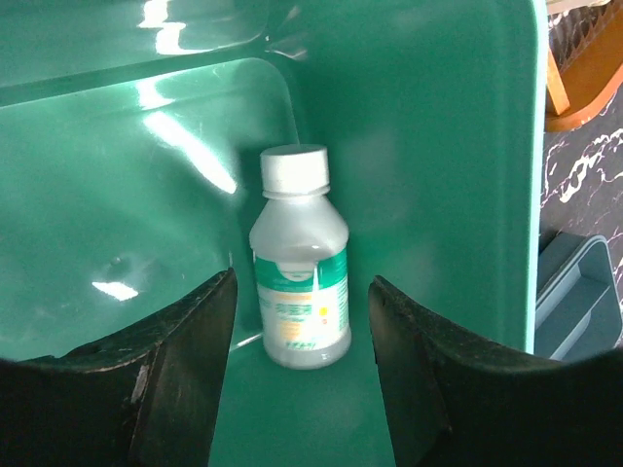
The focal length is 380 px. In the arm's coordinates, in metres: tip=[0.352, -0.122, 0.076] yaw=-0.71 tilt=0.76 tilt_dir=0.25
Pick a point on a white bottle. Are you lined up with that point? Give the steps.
White bottle: at (299, 233)
Going straight down, the gripper lands at: (273, 264)
Error right in the image ~ 0.012 m
Error up in the image ~ 0.013 m
Image right, in the arm's axes = (cos(yaw), sin(yaw)) = (cos(-0.71), sin(-0.71)) = (0.758, -0.652)
Image up, in the arm's axes = (-sin(yaw), cos(yaw)) = (0.652, 0.758)
Move = error right * image right + error up * image up = 0.012 * (0.758, -0.652) + 0.013 * (0.652, 0.758) = (0.018, 0.002) m
Goal = tip + move = (0.352, -0.122) + (0.018, 0.002) = (0.370, -0.120) m
Distance to move = sqrt(0.018**2 + 0.002**2) = 0.018 m
Lined up (within 0.02 m)? 0.018 < 0.02, so yes
